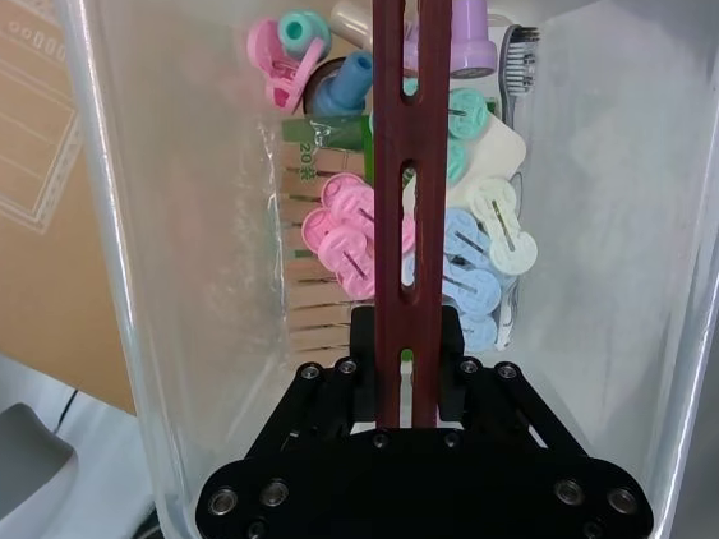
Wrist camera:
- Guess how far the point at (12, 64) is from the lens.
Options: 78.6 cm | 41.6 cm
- 41.6 cm
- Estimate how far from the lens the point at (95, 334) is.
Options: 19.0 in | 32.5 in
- 19.0 in
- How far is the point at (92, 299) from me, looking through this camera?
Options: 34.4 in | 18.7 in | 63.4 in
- 18.7 in
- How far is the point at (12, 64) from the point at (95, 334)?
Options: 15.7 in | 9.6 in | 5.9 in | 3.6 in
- 9.6 in
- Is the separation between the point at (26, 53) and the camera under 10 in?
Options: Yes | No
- No
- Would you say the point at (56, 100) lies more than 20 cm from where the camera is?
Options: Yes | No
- Yes
